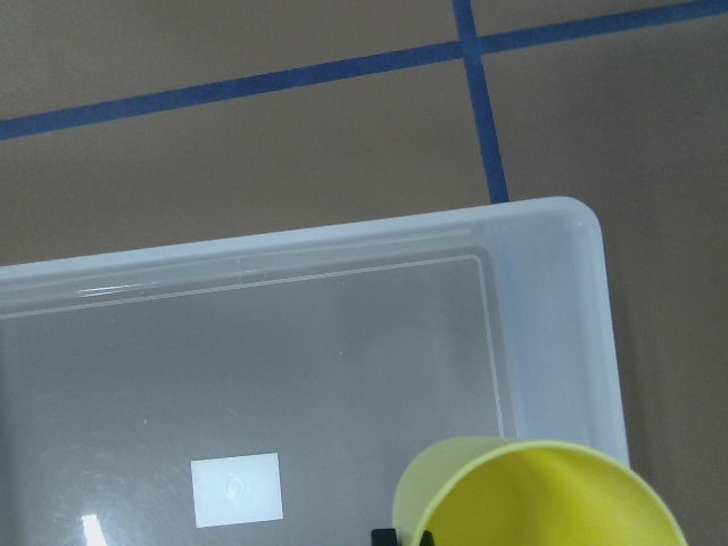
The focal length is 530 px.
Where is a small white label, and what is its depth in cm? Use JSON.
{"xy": [236, 489], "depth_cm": 27.9}
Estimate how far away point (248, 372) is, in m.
0.279
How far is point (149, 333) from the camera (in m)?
0.277
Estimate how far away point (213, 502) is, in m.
0.278
